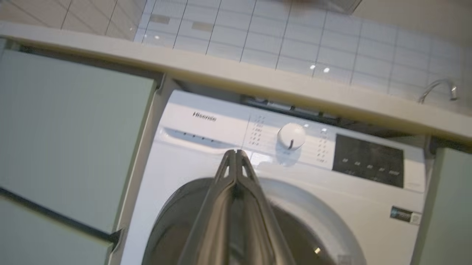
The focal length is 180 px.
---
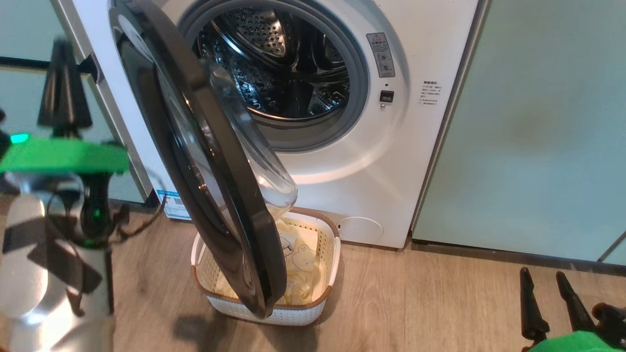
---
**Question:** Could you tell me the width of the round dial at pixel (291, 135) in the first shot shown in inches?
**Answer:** 2.1 in

